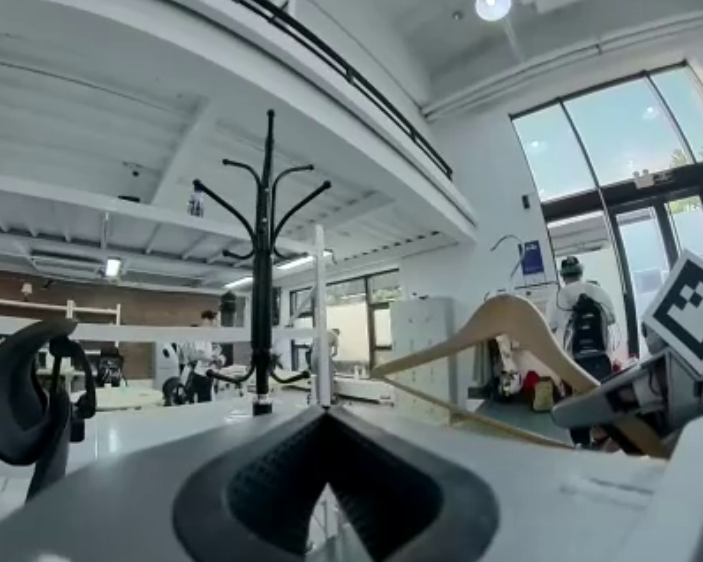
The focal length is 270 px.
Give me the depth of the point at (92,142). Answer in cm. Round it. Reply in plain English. The camera sees the point at (92,142) at a depth of 133 cm.
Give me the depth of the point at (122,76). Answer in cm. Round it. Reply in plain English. The camera sees the point at (122,76) at a depth of 96 cm.
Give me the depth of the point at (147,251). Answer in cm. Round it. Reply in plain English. The camera sees the point at (147,251) at a depth of 111 cm.
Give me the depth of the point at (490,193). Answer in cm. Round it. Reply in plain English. The camera sees the point at (490,193) at a depth of 370 cm.
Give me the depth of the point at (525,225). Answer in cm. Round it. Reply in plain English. The camera sees the point at (525,225) at a depth of 341 cm.
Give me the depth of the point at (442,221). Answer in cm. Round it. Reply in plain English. The camera sees the point at (442,221) at a depth of 301 cm.
